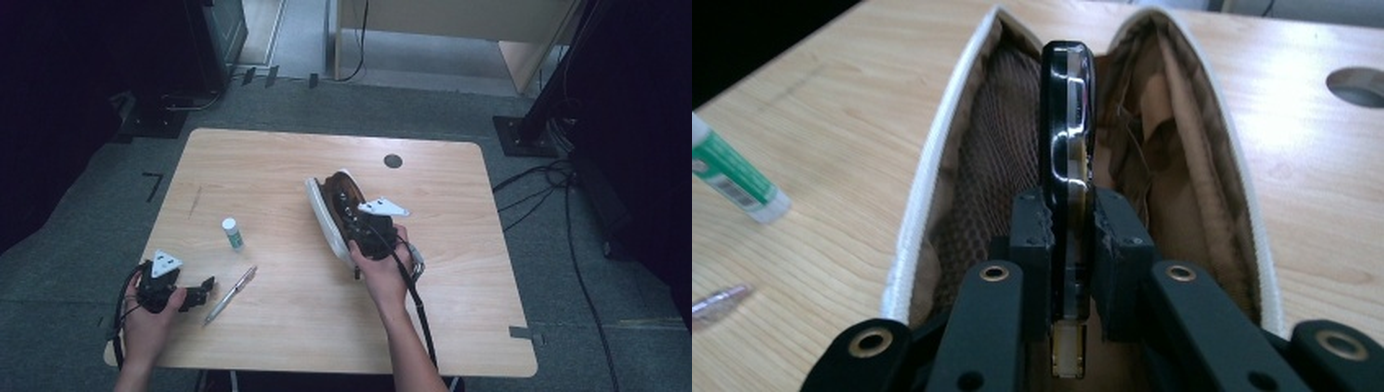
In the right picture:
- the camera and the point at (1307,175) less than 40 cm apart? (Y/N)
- Y.
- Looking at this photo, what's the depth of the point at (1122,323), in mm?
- About 77 mm.
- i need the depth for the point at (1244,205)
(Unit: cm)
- About 9.4 cm.
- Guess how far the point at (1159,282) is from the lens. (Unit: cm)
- About 6.7 cm.
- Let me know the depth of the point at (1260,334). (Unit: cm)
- About 5.4 cm.
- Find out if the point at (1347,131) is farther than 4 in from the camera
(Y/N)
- Y.
